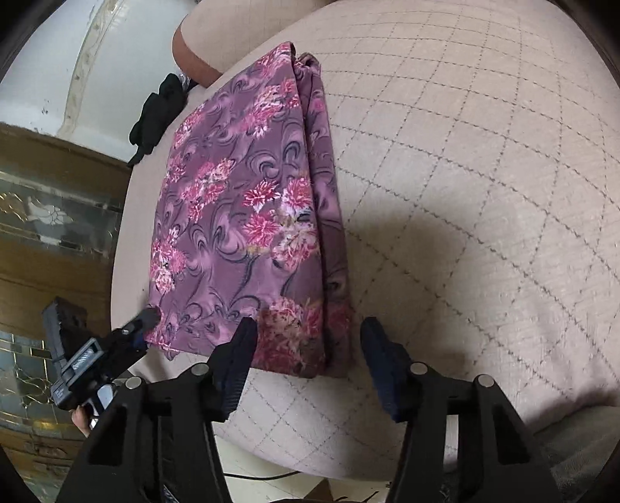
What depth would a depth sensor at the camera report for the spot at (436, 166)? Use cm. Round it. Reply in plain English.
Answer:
That's 11cm.
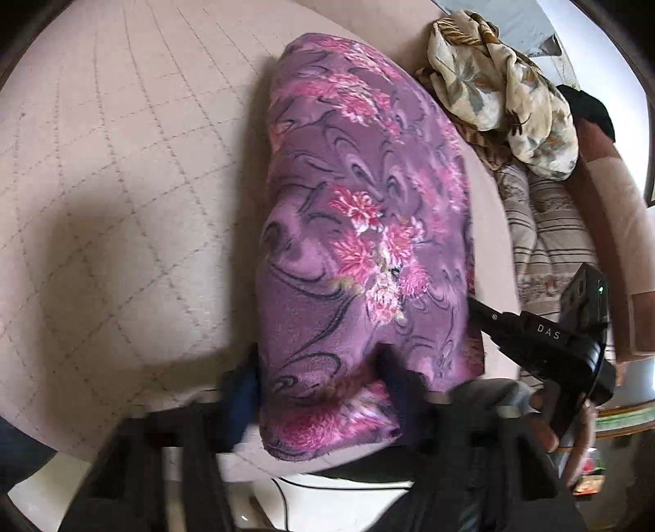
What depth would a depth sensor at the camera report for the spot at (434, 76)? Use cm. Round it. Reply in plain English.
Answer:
That's 38cm.
